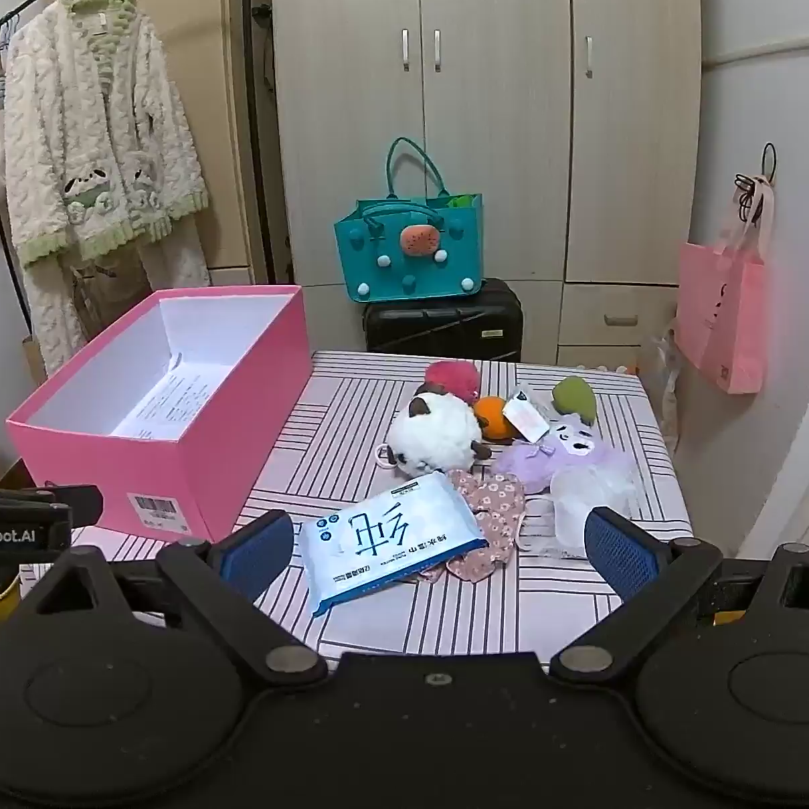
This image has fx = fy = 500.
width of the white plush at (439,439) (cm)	7
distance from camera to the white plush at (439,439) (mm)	379
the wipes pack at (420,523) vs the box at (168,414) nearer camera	wipes pack
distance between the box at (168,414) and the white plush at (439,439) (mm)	310
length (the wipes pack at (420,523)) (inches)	5
